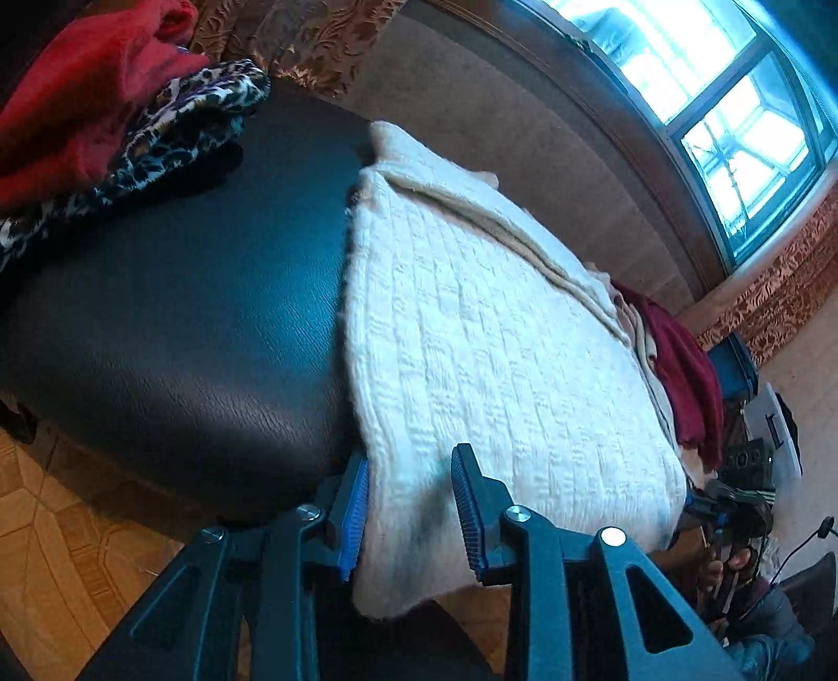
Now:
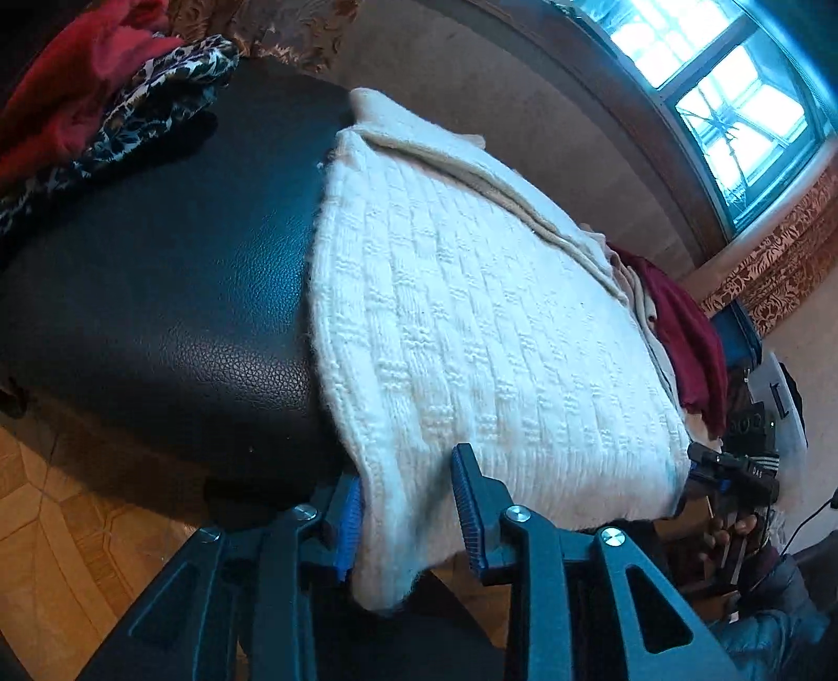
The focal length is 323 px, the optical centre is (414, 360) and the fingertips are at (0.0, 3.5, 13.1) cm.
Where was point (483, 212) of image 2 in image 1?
[499, 260]
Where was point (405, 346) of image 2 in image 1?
[433, 410]
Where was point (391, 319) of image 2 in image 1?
[421, 384]
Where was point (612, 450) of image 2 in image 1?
[612, 495]
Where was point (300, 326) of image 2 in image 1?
[337, 386]
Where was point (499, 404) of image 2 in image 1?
[516, 462]
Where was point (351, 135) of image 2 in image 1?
[375, 176]
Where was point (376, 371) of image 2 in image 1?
[410, 436]
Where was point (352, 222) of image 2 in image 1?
[381, 277]
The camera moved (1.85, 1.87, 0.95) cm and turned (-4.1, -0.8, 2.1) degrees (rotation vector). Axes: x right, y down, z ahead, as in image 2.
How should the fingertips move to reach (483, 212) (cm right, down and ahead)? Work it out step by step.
In image 1: (499, 260)
Lens distortion: small
Corrected for the turn = (499, 260) rotated by (4.1, 0.8, -2.1) degrees = (502, 230)
Shift in x = 502 - 483 = 19 px
Pixels from centre = 502 - 414 = 88 px
Depth = (focal length * move right - pixels from centre * move ahead) / shift = (323 * 1.85 - 88 * 0.95) / 19 = (597.55 - 83.6) / 19 = 513.95 / 19 = 27.1 cm
Right of the camera ≈ 6.4 cm
Down from the camera ≈ -13.6 cm
Offset = (right, down, depth) - fingertips = (6.4, -13.6, 27.1) - (0.0, 3.5, 13.1) = (6.4, -17.1, 14.0) cm
Between the fingers? no
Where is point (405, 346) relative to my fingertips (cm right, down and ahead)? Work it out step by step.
In image 1: (433, 410)
Lens distortion: small
Corrected for the turn = (433, 410) rotated by (4.1, 0.8, -2.1) degrees = (439, 386)
Shift in y = 386 - 346 = 40 px
Pixels from centre = 386 - 360 = 26 px
Depth = (focal length * move down - pixels from centre * move ahead) / shift = (323 * 1.87 - 26 * 0.95) / 40 = (604.01 - 24.7) / 40 = 579.31 / 40 = 14.5 cm
Right of the camera = (x - centre x) * depth / focal length = (405 - 414) * 14.5 / 323 = -0.4 cm
Down from the camera = (y - centre y) * depth / focal length = (346 - 360) * 14.5 / 323 = -0.6 cm
Offset = (right, down, depth) - fingertips = (-0.4, -0.6, 14.5) - (0.0, 3.5, 13.1) = (-0.4, -4.1, 1.4) cm
Between the fingers? no
